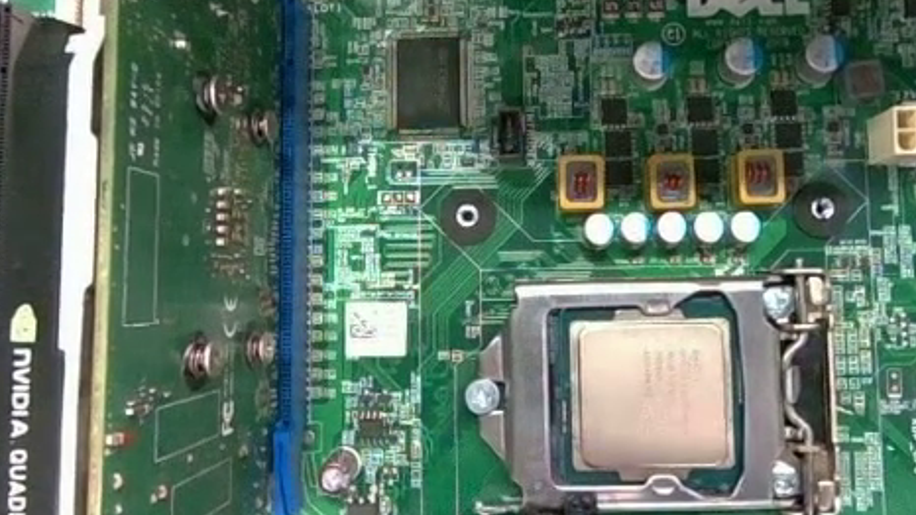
width of the cpu at (x=653, y=401) in scene ... 32 mm.
line length the cpu at (x=653, y=401) to the graphics card at (x=18, y=335) ... 111 mm.
camera-to-graphics card at (x=18, y=335) distance ... 96 mm.
